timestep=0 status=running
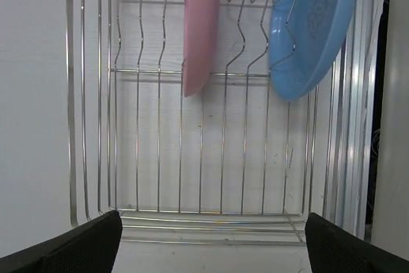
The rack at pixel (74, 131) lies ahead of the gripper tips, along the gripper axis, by 26.3 cm.
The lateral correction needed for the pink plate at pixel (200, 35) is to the left.
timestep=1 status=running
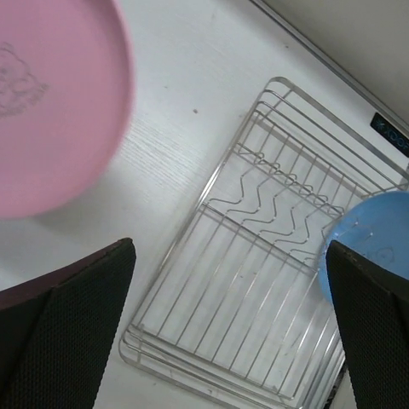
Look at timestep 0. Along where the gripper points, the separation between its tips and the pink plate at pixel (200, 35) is 18.7 cm.
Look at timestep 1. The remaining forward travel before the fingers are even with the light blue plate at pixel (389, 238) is 19.7 cm.
